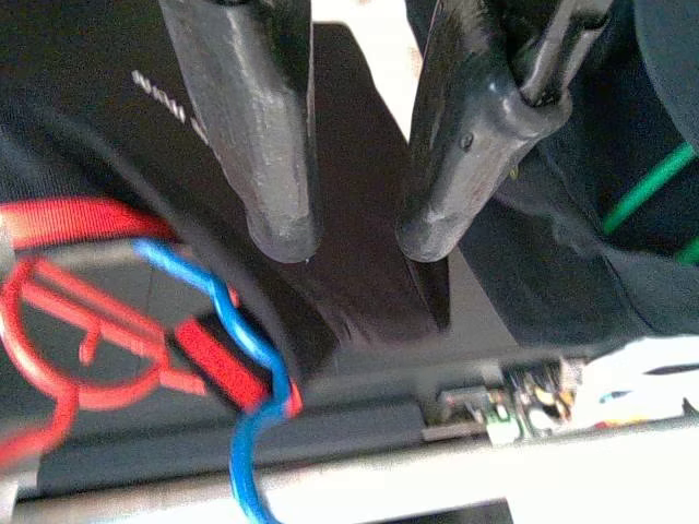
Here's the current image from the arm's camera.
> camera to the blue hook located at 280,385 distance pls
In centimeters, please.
17.4 cm
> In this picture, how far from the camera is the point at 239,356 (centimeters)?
17.5 cm
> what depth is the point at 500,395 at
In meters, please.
0.880 m
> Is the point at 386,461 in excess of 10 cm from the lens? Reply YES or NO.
YES
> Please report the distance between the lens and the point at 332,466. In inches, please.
6.3 in
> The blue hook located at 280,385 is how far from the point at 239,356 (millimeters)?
20 mm
